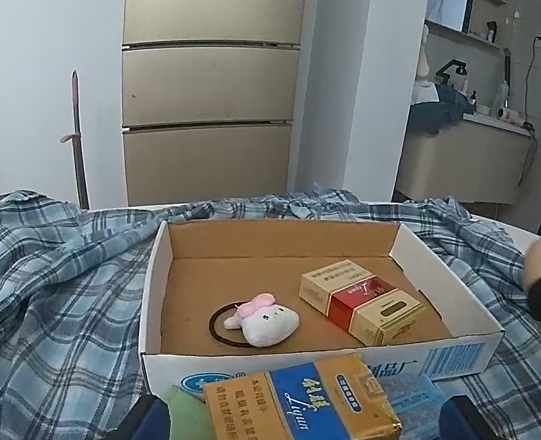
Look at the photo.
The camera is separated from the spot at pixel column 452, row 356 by 0.2 m.
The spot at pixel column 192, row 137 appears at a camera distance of 1.1 m.
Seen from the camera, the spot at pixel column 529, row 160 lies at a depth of 1.7 m.
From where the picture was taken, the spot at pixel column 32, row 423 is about 0.2 m away.
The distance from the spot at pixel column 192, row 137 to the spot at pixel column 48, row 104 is 0.8 m.
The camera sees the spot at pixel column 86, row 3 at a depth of 1.3 m.
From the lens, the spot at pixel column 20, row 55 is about 1.2 m away.
